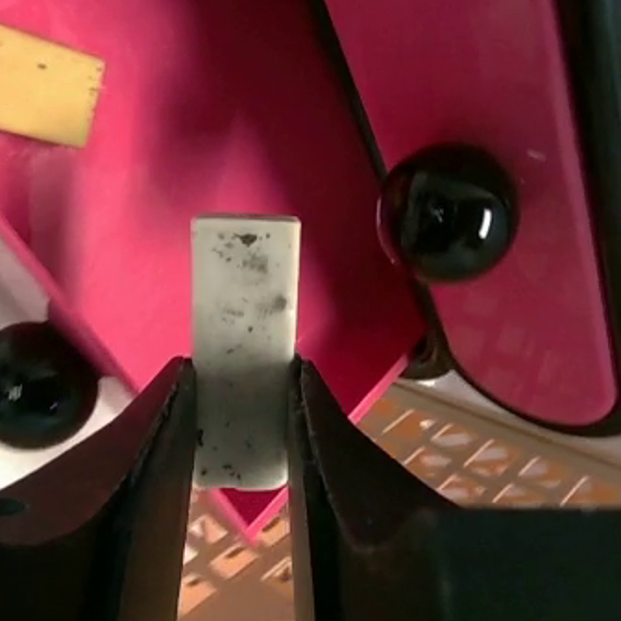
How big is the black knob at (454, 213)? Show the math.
Actual size ≈ 2.8 cm
Opposite edges: (379, 213), (516, 213)
Apparent size = 516 - 379 = 137 px
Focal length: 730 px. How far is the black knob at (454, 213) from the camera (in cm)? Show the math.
Depth = focal length * actual size / apparent size = 730 * 2.8 / 137 = 14.9 cm
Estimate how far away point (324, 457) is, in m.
0.093
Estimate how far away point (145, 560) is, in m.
0.088
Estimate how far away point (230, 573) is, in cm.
25.4
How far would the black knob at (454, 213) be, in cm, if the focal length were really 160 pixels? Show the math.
Depth = focal length * actual size / apparent size = 160 * 2.8 / 137 = 3.3 cm
